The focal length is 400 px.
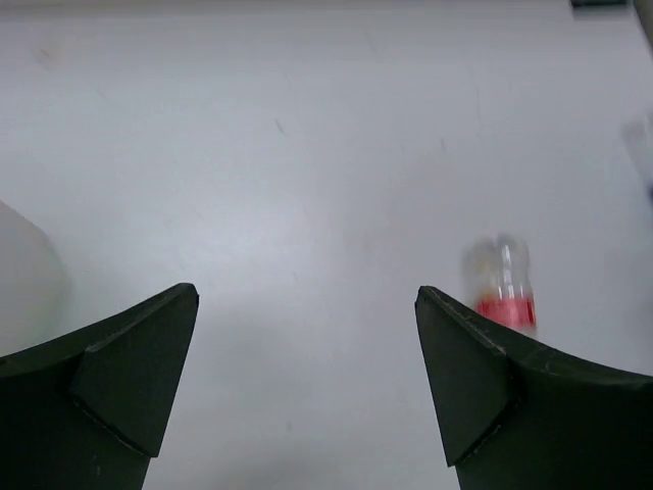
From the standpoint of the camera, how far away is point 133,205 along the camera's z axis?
427mm

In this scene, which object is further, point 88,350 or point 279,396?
point 279,396

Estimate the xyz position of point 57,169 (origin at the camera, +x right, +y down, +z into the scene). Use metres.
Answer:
(-0.277, -0.084, 0.421)

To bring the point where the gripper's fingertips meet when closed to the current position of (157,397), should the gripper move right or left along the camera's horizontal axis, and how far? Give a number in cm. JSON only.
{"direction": "left", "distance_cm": 4.2}

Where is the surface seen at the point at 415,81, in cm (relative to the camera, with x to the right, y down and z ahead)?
(12.8, -22.1, 52.6)

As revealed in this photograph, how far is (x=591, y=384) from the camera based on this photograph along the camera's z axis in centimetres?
5.6

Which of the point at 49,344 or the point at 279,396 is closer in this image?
the point at 49,344

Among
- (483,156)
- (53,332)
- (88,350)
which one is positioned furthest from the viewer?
(483,156)

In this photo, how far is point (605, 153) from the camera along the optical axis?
55.6 cm

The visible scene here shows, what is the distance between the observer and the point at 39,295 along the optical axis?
0.389 meters

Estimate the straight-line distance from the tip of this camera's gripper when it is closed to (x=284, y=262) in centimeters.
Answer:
29.5

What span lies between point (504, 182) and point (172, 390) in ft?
1.637

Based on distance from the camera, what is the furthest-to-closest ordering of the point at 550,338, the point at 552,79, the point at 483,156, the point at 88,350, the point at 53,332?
the point at 552,79
the point at 483,156
the point at 550,338
the point at 53,332
the point at 88,350

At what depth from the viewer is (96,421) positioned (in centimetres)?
8.6

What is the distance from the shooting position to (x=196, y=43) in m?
0.482

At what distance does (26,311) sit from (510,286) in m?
0.489

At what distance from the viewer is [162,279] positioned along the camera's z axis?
415 millimetres

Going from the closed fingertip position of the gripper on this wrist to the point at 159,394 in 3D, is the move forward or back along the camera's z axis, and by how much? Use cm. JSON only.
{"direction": "back", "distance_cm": 3.1}

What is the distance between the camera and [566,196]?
528 millimetres

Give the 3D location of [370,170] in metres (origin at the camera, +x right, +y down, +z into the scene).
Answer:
(0.063, -0.094, 0.486)

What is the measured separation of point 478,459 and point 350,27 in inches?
21.81

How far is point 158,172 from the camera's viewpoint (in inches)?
17.31

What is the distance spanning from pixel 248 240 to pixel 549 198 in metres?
0.393

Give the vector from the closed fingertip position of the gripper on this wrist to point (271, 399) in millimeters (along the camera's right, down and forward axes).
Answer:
(-43, 137, 259)

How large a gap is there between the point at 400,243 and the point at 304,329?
0.493 ft

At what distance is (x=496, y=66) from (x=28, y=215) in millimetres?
608

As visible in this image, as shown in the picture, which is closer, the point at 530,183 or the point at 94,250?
the point at 94,250
